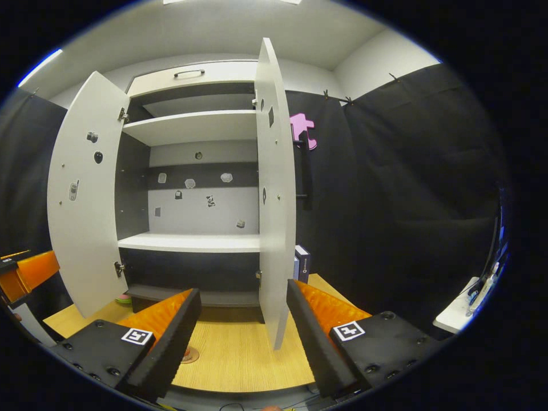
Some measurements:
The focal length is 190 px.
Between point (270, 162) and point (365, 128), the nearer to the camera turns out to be point (270, 162).
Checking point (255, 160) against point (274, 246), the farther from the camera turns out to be point (255, 160).
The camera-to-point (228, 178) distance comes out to 810 millimeters.
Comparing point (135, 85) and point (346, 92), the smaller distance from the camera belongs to point (135, 85).
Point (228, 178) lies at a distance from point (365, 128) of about 991 millimeters.
